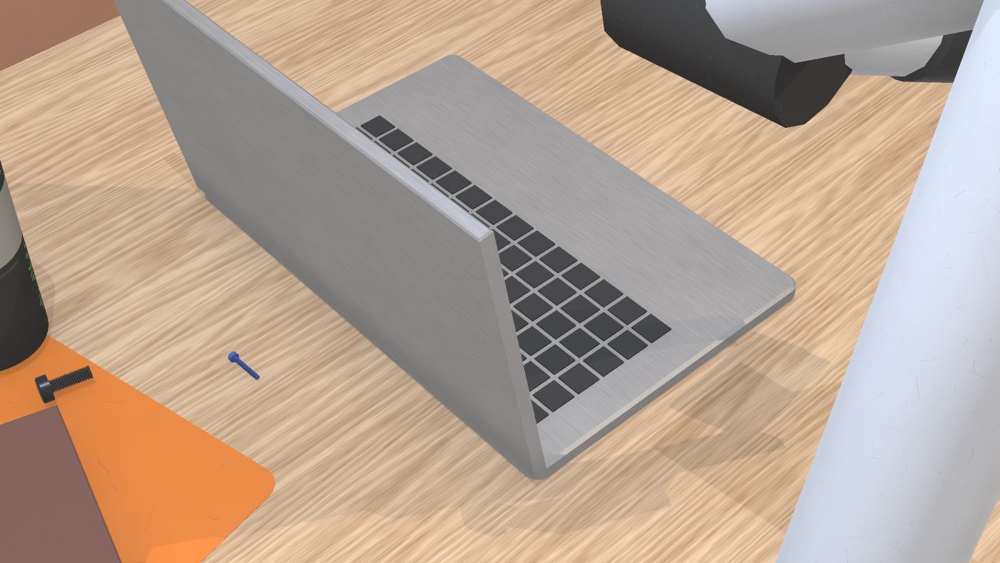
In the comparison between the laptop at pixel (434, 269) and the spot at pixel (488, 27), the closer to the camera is the laptop at pixel (434, 269).
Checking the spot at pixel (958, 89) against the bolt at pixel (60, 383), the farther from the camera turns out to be the bolt at pixel (60, 383).
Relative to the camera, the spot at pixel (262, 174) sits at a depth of 0.80m.
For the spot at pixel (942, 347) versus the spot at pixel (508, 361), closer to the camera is the spot at pixel (942, 347).
